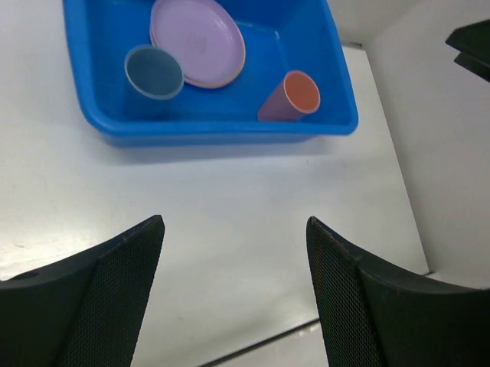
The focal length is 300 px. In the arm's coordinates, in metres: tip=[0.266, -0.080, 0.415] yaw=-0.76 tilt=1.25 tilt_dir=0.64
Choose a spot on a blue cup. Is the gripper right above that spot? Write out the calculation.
Blue cup: pixel (154, 73)
Where the gripper would land: (129, 266)
Offset right in the image ≈ -0.011 m (as if seen from straight overhead; perspective puts the point's pixel right of the landing spot)
Offset up in the image ≈ 0.307 m
Image right, in the arm's axes = (cos(yaw), sin(yaw)) = (cos(-0.76), sin(-0.76)) = (0.725, -0.689)
Image up, in the arm's axes = (-sin(yaw), cos(yaw)) = (0.689, 0.725)
Move = offset right × image right + offset up × image up = -0.011 × (0.725, -0.689) + 0.307 × (0.689, 0.725) = (0.204, 0.230) m
Goal = tip + move = (0.266, -0.080) + (0.204, 0.230) = (0.470, 0.150) m
Length of the move = √(0.204² + 0.230²) = 0.307 m
Lined up (within 0.02 m)? 0.307 ≥ 0.02, so no
